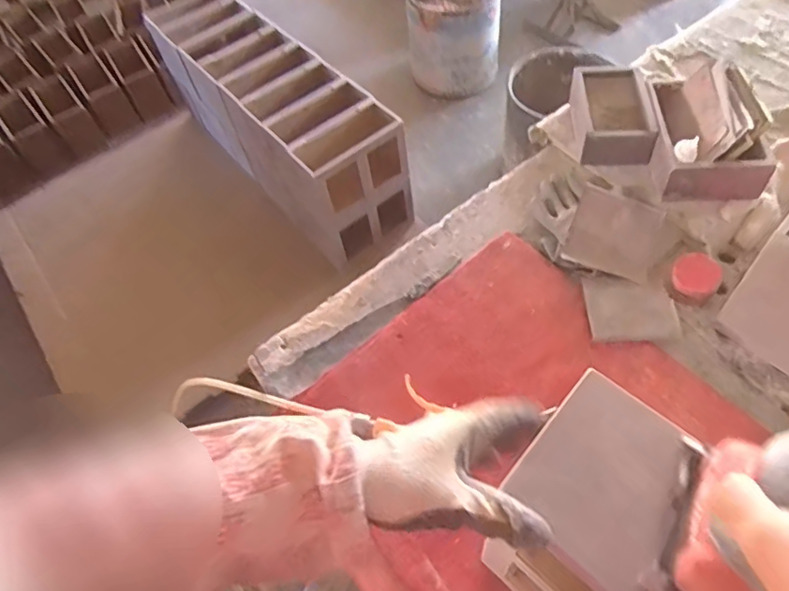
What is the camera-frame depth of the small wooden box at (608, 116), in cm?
88.0
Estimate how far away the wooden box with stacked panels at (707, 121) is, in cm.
81.9
